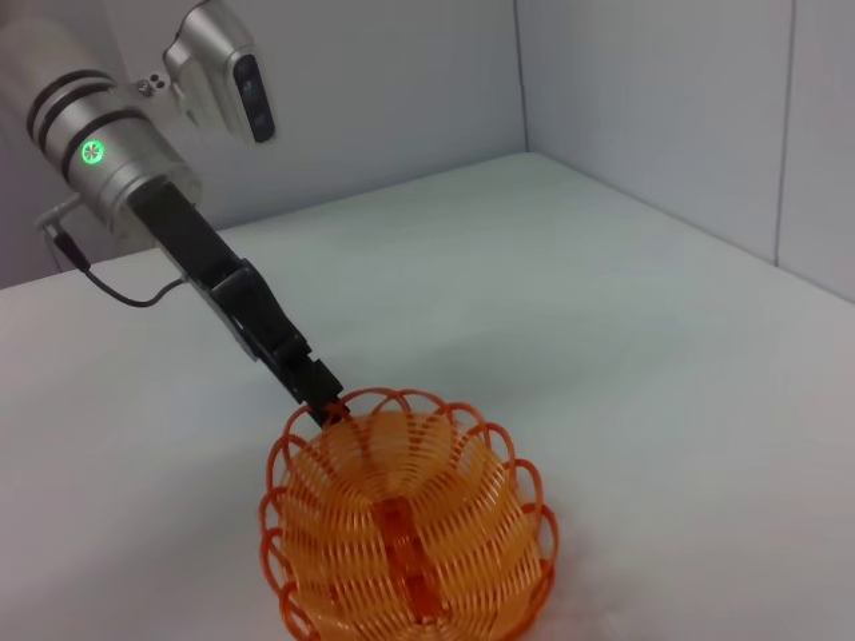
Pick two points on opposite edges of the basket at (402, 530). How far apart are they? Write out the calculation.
Physical size ≈ 15.0 cm
Edges: (259, 514), (553, 514)
Size in pixels = 553 - 259 = 294 px
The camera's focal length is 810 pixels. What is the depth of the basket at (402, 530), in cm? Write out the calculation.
Distance from the camera = focal length × physical size / size in pixels = 810 × 15.0 / 294 = 41.3 cm
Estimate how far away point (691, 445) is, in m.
0.440
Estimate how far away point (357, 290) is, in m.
0.667
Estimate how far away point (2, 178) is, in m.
1.045
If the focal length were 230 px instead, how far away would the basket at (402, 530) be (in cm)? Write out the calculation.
Distance from the camera = focal length × physical size / size in pixels = 230 × 15.0 / 294 = 11.7 cm
